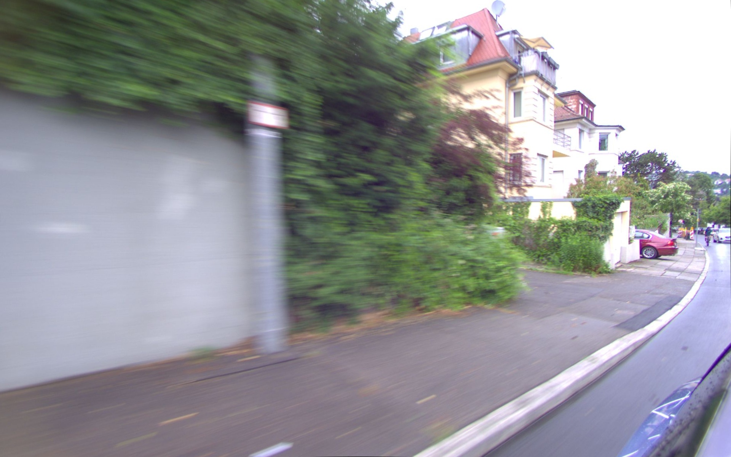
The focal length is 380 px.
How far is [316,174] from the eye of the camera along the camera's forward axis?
4.31 m

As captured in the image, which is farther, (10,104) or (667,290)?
(667,290)

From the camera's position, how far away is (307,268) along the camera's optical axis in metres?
4.27

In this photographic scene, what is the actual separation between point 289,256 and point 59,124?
92.3 inches

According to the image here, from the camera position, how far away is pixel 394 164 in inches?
200

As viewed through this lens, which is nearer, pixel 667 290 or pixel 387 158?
pixel 387 158

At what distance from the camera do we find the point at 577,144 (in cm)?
2789

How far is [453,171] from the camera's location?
817 centimetres

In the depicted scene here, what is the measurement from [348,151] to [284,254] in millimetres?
1453

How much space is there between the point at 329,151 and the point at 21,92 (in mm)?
2841

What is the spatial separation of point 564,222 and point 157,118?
45.6 ft

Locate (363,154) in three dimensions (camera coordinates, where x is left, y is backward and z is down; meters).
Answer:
(-0.03, -4.97, -0.88)

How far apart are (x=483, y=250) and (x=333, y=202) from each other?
3.18m

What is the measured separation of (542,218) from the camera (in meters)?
14.3

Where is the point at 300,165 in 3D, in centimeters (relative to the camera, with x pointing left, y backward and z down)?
(65, -405, -60)

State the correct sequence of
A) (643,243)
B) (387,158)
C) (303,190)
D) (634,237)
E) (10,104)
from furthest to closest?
(643,243) → (634,237) → (387,158) → (303,190) → (10,104)

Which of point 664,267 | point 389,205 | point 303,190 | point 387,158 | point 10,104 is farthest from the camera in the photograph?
point 664,267

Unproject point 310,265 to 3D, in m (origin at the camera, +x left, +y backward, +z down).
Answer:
(0.59, -4.43, 0.46)

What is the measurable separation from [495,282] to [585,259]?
8555 mm

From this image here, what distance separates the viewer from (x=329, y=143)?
4.55 metres

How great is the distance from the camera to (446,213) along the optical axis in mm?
8199

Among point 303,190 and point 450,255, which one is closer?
point 303,190

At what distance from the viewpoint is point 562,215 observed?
47.8 feet
